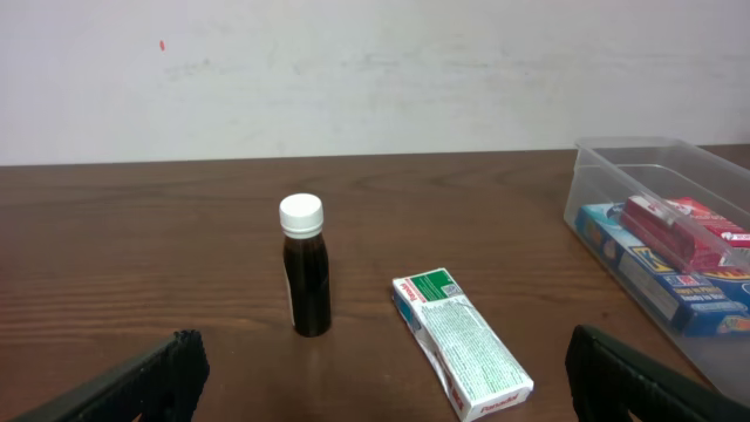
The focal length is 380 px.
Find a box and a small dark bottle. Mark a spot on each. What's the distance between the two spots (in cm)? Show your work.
Box: pixel (488, 385), depth: about 24.0 cm
Small dark bottle: pixel (300, 209), depth: about 25.8 cm
Gap in the image plane: about 16.6 cm
Depth gap = 25.8 - 24.0 = 1.8 cm
Total distance = sqrt(gap in the image plane^2 + depth gap^2) = sqrt(16.6^2 + 1.8^2) = 16.7 cm
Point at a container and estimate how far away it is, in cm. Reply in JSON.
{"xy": [654, 170], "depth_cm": 42.9}
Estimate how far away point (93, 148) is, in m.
0.567
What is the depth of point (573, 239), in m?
0.428
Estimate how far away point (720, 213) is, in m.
0.364
